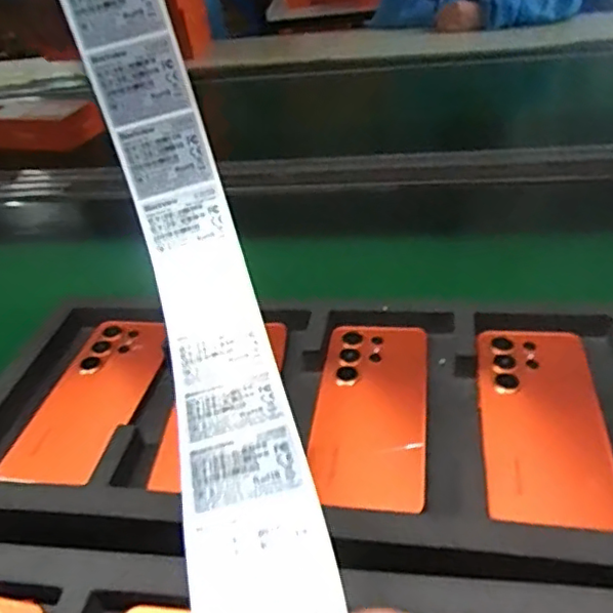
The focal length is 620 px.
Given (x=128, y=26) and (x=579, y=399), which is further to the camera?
(x=579, y=399)

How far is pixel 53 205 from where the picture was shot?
1046mm

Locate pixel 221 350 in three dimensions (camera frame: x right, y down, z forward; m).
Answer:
(-0.039, 0.020, 0.284)

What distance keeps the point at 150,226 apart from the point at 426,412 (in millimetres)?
232

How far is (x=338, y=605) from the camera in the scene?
189 mm

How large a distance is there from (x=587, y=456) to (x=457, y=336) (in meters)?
0.131

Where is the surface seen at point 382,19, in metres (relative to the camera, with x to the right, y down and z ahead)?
(0.184, -0.686, 1.459)

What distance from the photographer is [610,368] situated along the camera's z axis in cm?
44.2

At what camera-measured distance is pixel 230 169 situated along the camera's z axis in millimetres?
910

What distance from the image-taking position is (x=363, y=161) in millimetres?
905

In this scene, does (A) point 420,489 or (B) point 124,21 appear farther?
(A) point 420,489

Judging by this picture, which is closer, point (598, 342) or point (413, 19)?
point (598, 342)

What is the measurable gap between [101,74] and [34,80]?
4.522ft

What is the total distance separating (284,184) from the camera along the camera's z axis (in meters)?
0.852

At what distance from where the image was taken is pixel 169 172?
313mm

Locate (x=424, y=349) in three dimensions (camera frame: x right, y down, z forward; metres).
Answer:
(0.093, 0.033, 0.481)

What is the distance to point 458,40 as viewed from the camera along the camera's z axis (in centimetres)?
135.6

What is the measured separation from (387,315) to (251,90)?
35.65 inches

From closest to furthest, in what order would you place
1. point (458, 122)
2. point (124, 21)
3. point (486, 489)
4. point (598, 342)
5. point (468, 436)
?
1. point (124, 21)
2. point (486, 489)
3. point (468, 436)
4. point (598, 342)
5. point (458, 122)

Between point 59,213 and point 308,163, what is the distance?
18.36 inches

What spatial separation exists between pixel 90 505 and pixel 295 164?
60.9 centimetres

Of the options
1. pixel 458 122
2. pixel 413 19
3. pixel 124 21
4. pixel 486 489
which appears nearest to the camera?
pixel 124 21

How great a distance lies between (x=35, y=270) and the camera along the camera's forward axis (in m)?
1.166
